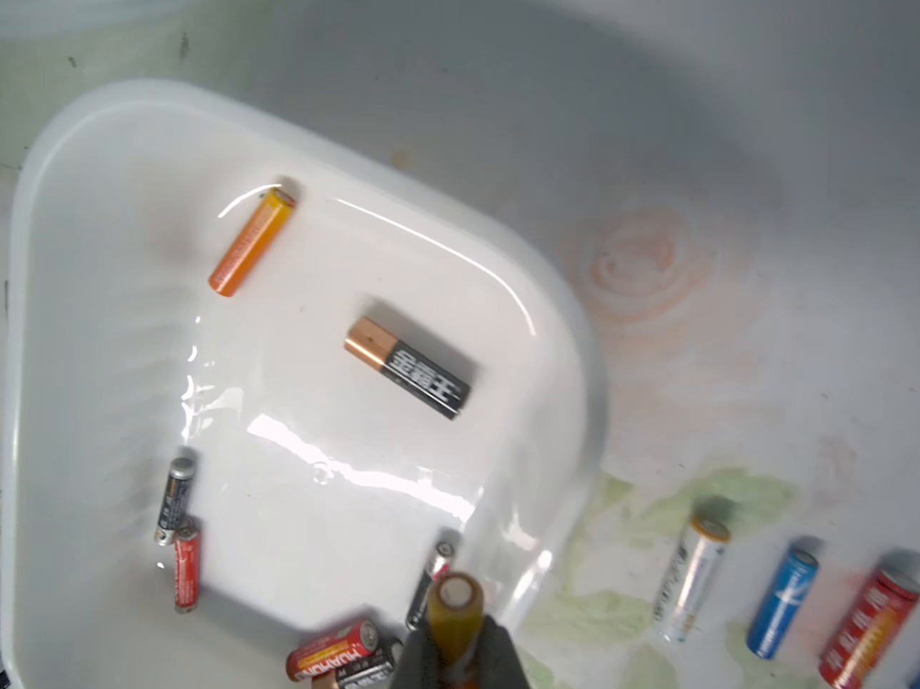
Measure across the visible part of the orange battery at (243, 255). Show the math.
Real size ≈ 4.5 cm
Edges: (218, 293), (285, 194)
Size in pixels = √((285 − 218)² + (293 − 194)²) = 120 px
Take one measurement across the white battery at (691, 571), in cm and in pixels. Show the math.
Real size ≈ 5.1 cm
Edges: (663, 638), (713, 520)
Size in pixels = √((713 − 663)² + (638 − 520)²) = 128 px
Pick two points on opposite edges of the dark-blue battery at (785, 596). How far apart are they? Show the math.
Real size ≈ 4.5 cm
Edges: (756, 655), (807, 552)
Size in pixels = √((807 − 756)² + (655 − 552)²) = 115 px
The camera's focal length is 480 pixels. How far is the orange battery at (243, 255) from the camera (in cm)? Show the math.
Depth = focal length × real size ÷ size in pixels = 480 × 4.5 ÷ 120 = 18.0 cm
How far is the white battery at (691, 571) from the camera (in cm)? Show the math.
Depth = focal length × real size ÷ size in pixels = 480 × 5.1 ÷ 128 = 19.1 cm
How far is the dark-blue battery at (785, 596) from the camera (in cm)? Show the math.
Depth = focal length × real size ÷ size in pixels = 480 × 4.5 ÷ 115 = 18.8 cm
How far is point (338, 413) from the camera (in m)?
0.196
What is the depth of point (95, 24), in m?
0.176
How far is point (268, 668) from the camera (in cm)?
22.6
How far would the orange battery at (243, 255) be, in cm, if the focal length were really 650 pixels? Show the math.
Depth = focal length × real size ÷ size in pixels = 650 × 4.5 ÷ 120 = 24.4 cm
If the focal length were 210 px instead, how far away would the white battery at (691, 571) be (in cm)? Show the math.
Depth = focal length × real size ÷ size in pixels = 210 × 5.1 ÷ 128 = 8.4 cm
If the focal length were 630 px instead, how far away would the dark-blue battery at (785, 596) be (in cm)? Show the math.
Depth = focal length × real size ÷ size in pixels = 630 × 4.5 ÷ 115 = 24.7 cm
